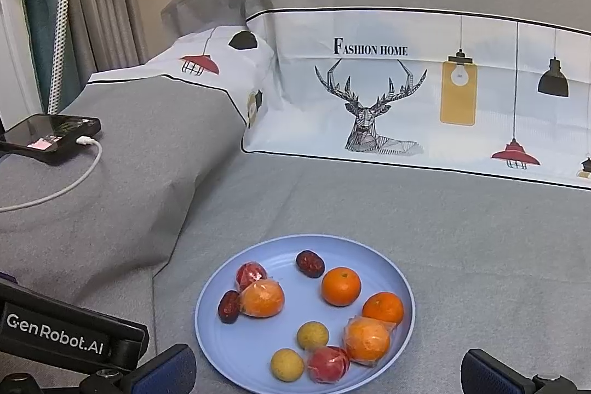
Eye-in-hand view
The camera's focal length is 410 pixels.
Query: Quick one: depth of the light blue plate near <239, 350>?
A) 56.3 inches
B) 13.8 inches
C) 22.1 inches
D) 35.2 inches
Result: B)
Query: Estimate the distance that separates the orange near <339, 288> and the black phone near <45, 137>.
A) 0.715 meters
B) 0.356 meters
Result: B)
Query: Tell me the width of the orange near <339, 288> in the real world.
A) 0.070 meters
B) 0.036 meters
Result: B)
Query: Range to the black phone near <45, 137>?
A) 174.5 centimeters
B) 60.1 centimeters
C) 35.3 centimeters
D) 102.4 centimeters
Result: C)
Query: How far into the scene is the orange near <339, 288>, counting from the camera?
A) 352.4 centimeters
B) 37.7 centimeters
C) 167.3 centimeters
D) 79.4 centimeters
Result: B)
